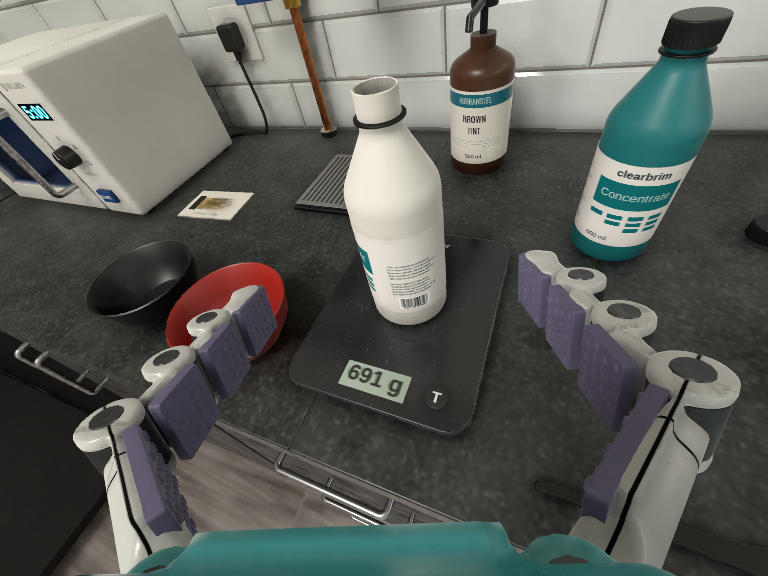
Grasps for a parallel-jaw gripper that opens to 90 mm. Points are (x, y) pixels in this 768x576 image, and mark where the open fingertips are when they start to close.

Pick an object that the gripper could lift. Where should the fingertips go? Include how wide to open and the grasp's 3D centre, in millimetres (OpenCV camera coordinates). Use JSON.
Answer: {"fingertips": [[330, 154], [438, 132]], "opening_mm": 70, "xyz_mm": [0, -91, 215]}

